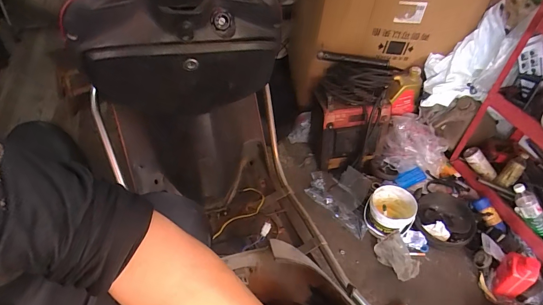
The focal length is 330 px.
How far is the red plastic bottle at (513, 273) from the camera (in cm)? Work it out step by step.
Endpoints: (493, 275), (540, 275)
Physical span: about 15.1 cm
Apparent span = 540 - 493 = 47 px
Depth = focal length * physical span / apparent span = 330 * 15.1 / 47 = 106.0 cm
